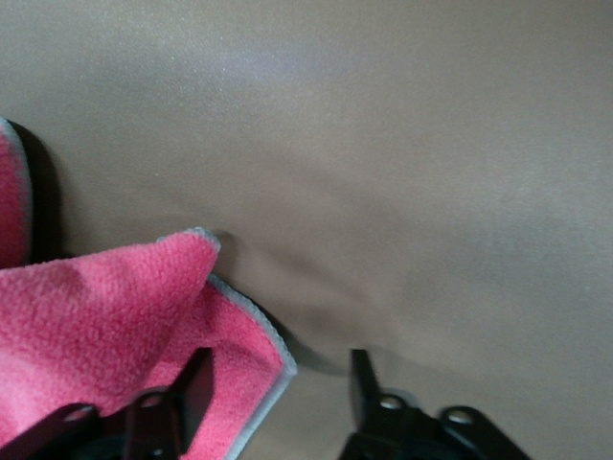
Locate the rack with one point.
Not visible.
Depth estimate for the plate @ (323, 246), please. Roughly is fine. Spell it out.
Not in this picture.
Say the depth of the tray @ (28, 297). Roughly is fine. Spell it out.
Can't see any tray.
